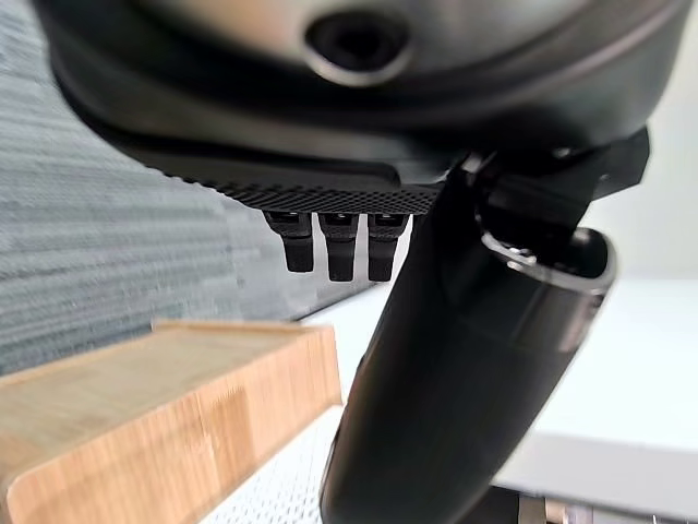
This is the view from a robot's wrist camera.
The range from the camera to the spot at (x=92, y=345) is 583 mm.
From where the picture was taken, the spot at (x=371, y=207) is about 95 mm away.
The depth of the spot at (x=147, y=203) minus the depth of the spot at (x=274, y=361) comes out to 265 mm.
Seen from the camera, the spot at (x=23, y=99) lies at a depth of 504 mm.
